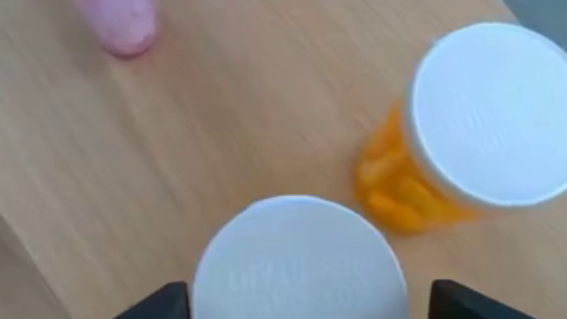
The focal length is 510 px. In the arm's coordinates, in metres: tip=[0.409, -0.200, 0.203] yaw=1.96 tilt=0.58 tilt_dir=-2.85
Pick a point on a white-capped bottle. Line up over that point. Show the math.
White-capped bottle: at (297, 303)
Going straight down, the gripper lands at: (317, 302)
Offset right in the picture ~ -0.005 m
Offset up in the picture ~ 0.000 m
Picture right, in the arm's axes = (cos(yaw), sin(yaw)) = (cos(1.96), sin(1.96)) = (-0.379, 0.925)
Picture up, in the arm's axes = (-sin(yaw), cos(yaw)) = (-0.925, -0.379)
Move = offset right * picture right + offset up * picture up = -0.005 * (-0.379, 0.925) + 0.000 * (-0.925, -0.379) = (0.002, -0.005) m
New position = tip + move = (0.409, -0.200) + (0.002, -0.005) = (0.411, -0.205) m
Distance to move = sqrt(0.002**2 + (-0.005)**2) = 0.005 m
Already lined up (within 0.02 m)? 0.005 < 0.02, so yes
